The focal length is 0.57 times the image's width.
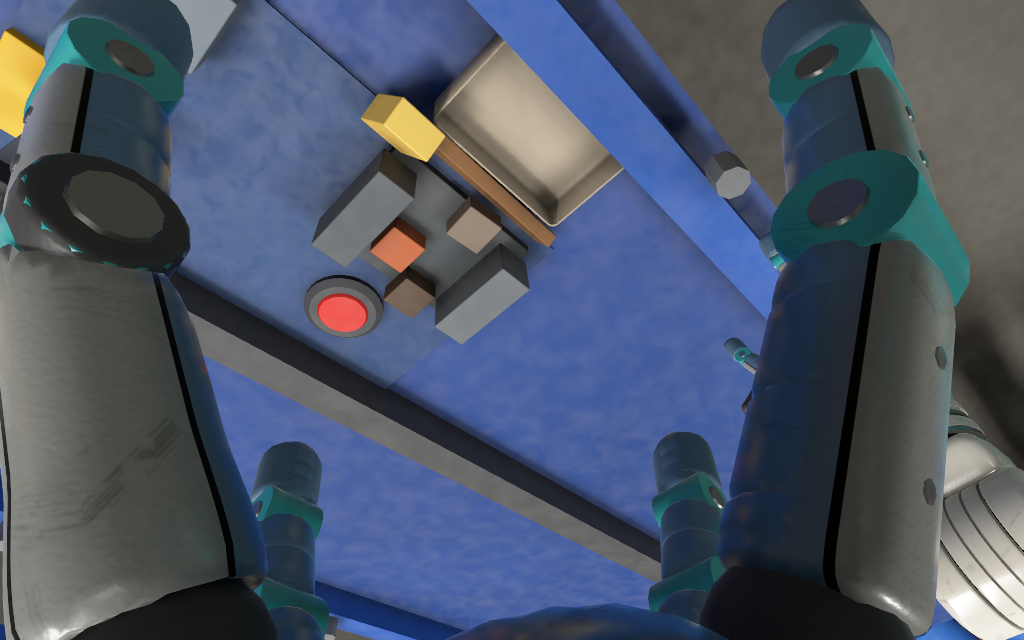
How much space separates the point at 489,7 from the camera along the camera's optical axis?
56.1cm

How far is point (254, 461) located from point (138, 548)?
1.145 meters

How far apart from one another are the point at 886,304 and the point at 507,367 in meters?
0.913

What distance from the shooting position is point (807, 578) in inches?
1.75

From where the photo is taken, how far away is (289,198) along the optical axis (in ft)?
2.407

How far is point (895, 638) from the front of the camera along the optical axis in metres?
0.042

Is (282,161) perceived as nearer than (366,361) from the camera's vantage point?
Yes

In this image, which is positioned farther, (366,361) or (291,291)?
(366,361)

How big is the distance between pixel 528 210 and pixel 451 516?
2.408 feet

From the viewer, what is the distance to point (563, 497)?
1.171 m

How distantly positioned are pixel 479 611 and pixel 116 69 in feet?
5.448

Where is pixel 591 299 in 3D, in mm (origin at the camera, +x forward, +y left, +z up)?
(881, -118, 30)

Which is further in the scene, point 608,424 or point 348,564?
point 348,564

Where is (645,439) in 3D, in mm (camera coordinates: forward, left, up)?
(1111, -250, -224)

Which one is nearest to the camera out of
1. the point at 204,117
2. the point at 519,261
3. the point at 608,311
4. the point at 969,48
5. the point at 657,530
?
the point at 204,117

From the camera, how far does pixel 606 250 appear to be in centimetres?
82.5

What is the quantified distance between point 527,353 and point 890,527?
35.46 inches

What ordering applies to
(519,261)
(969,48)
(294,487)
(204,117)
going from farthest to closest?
(969,48)
(519,261)
(204,117)
(294,487)

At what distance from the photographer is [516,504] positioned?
1.115 m

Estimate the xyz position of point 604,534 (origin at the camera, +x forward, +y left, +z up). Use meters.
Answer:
(1.209, -0.189, -0.438)

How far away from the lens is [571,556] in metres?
1.381

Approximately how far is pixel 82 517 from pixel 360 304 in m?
0.803

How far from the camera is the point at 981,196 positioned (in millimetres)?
1827
